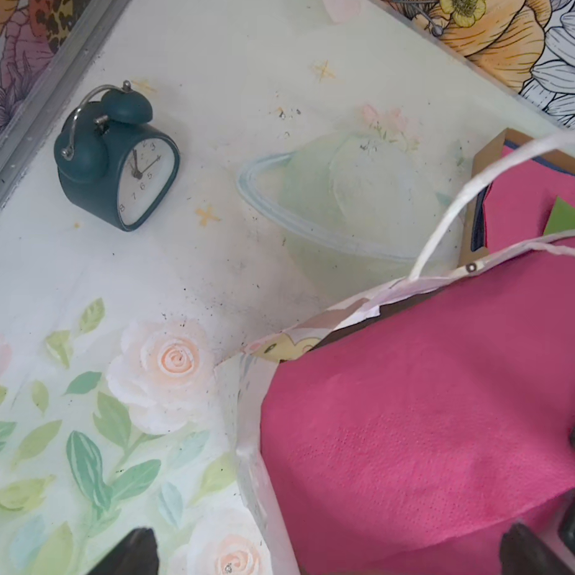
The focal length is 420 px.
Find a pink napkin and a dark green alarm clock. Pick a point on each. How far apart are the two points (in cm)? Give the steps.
Pink napkin: pixel (459, 420), depth ≈ 19.8 cm
Dark green alarm clock: pixel (117, 167), depth ≈ 30.9 cm
Offset across the image ≈ 26.5 cm
Depth offset = 30.9 − 19.8 = 11.1 cm
Distance = √(offset across the image² + depth offset²) = √(26.5² + 11.1²) = 28.7 cm
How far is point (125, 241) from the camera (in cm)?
37.6
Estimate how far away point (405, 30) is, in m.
0.52
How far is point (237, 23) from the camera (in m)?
0.45
